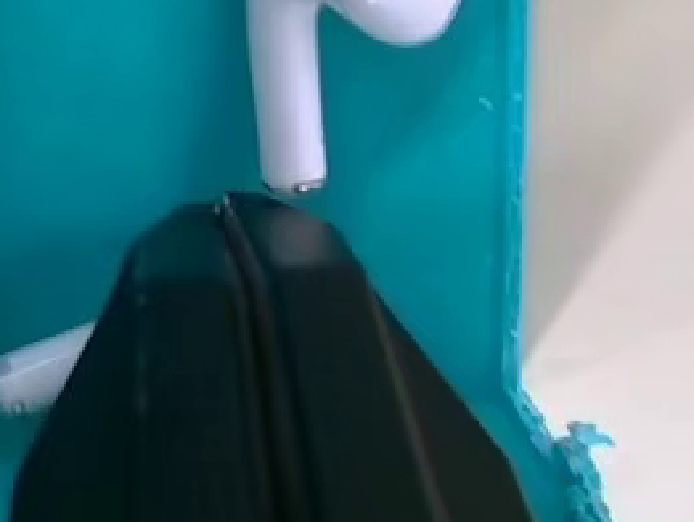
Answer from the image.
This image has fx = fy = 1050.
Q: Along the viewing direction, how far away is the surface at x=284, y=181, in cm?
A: Depth: 11.4 cm.
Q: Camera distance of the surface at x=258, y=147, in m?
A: 0.118 m.
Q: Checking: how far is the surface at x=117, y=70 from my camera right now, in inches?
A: Somewhere near 4.4 in.
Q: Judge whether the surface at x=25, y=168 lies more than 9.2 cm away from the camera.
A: yes
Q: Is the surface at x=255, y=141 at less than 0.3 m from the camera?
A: yes
